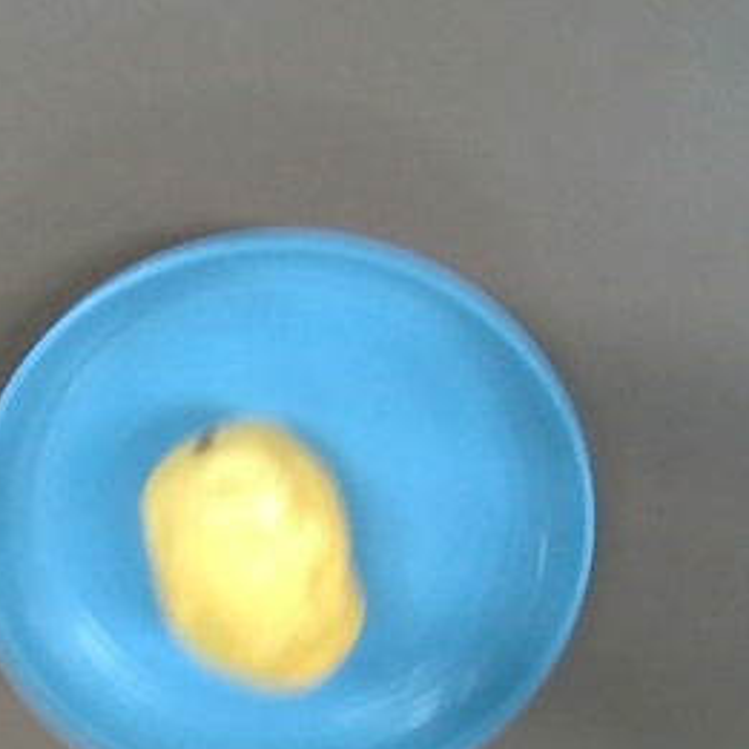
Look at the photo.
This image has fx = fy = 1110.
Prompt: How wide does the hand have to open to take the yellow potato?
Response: 6.0 cm

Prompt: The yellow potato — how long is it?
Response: 8.5 cm

